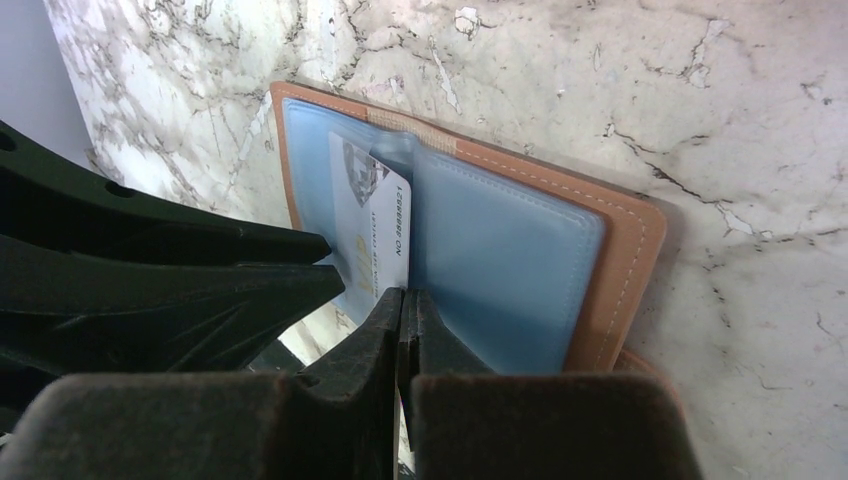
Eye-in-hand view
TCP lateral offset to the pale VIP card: 0.5 in to the left.
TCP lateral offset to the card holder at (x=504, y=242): 1.1 in to the right.
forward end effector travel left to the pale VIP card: 1.1 in.
